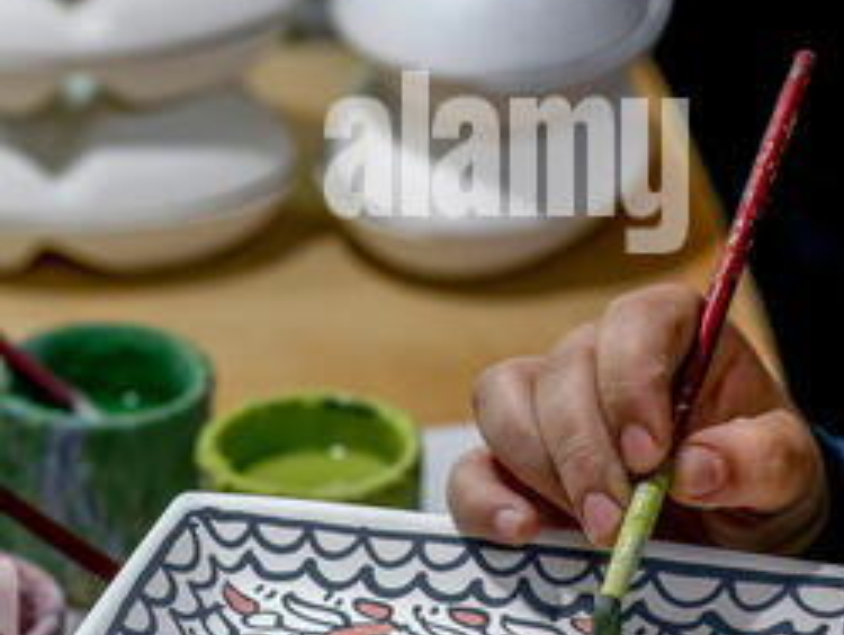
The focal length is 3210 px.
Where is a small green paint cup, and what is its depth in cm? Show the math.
Position in the image: (315, 450)
Opposite edges: (197, 447), (420, 454)
Size in the image = √((420 - 197)² + (454 - 447)²) = 223 px
Real size ≈ 7.2 cm
Distance = focal length · real size / size in the image = 3210 · 7.2 / 223 = 103.6 cm
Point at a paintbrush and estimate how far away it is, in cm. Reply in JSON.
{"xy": [697, 369], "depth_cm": 88.5}
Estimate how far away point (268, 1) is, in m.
1.27
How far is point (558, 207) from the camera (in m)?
1.26
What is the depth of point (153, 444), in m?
1.02
